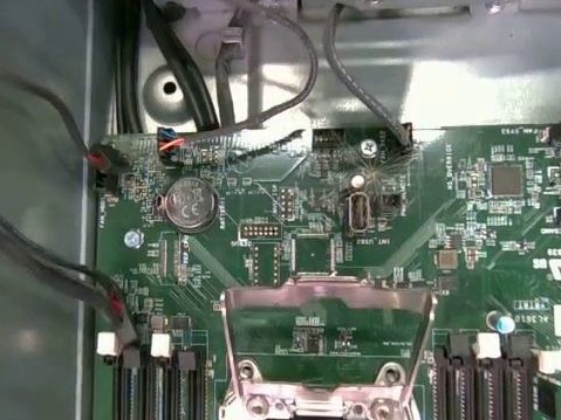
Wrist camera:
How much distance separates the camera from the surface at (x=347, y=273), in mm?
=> Maybe 181 mm.
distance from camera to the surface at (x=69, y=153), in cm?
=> The depth is 17.2 cm.
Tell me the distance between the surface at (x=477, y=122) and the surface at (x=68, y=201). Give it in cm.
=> Roughly 16.8 cm.
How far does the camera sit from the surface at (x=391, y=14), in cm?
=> I'd say 21.1 cm.
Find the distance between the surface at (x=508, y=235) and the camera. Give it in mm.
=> Roughly 181 mm from the viewpoint.
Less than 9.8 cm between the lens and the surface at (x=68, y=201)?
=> no
